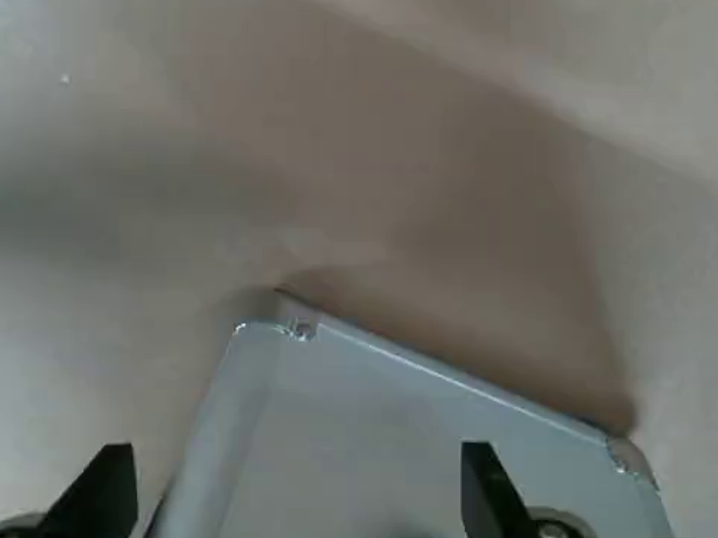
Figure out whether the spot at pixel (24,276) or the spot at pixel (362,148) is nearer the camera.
the spot at pixel (362,148)
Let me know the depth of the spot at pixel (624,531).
183 mm
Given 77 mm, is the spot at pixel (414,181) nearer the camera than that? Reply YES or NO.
NO
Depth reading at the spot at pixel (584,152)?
164 mm
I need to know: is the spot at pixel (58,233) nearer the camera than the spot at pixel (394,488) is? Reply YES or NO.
NO
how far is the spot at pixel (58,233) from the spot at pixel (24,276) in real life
30 mm
